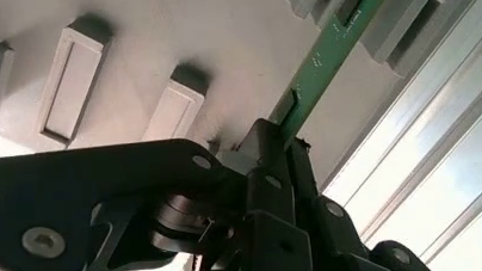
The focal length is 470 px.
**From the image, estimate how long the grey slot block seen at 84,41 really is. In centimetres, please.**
about 5.9 centimetres

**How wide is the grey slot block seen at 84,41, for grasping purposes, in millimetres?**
about 19 millimetres

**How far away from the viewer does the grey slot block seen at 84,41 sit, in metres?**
about 0.197 metres

